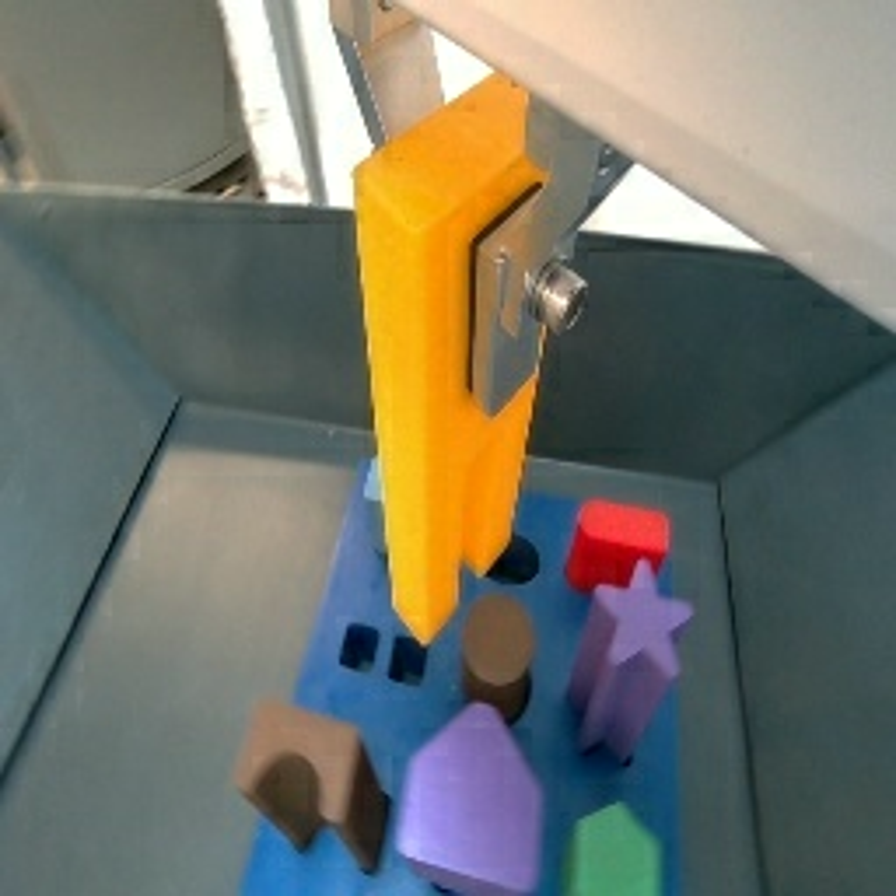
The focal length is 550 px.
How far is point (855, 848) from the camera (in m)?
0.292
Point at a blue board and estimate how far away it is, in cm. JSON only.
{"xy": [362, 677], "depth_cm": 34.4}
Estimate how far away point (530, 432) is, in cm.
47.1
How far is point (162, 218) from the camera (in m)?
0.430
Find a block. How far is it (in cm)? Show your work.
Location: (470, 820)
Opposite edges: (404, 799), (540, 799)
Size in the image = 540 - 404 = 136 px
Actual size ≈ 5.4 cm
Depth = focal length × actual size / size in the image = 550 × 5.4 / 136 = 21.8 cm
